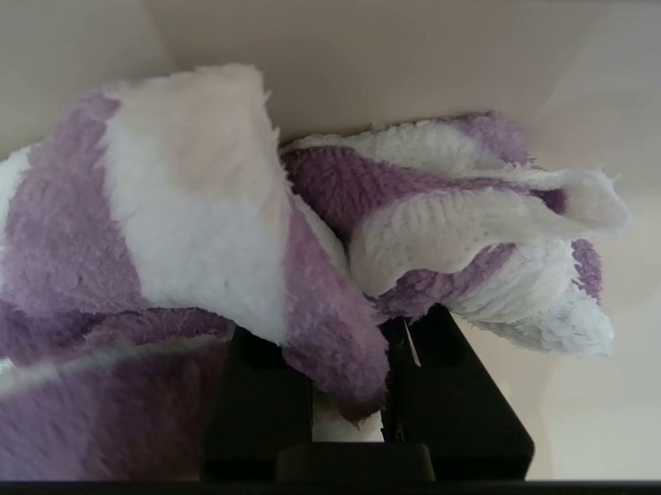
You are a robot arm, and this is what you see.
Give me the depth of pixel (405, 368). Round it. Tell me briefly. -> The distance from the camera to pixel (405, 368) is 3 in.
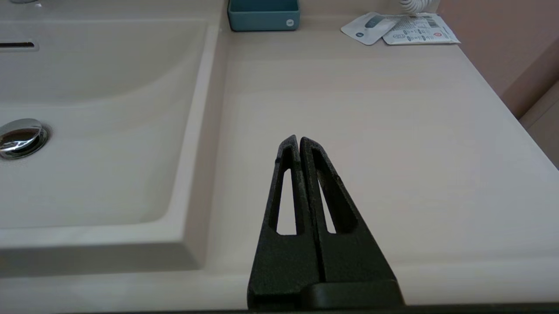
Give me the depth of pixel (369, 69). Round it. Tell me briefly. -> The distance from the camera to pixel (369, 69) is 16 in.
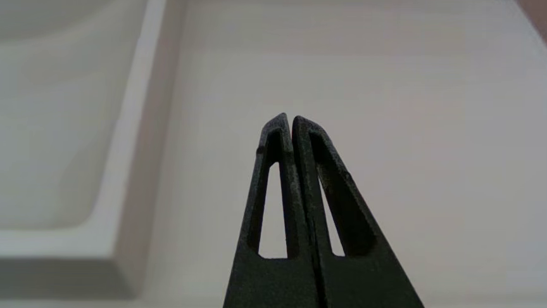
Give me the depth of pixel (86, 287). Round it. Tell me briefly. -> The distance from the camera to pixel (86, 287) is 9 in.
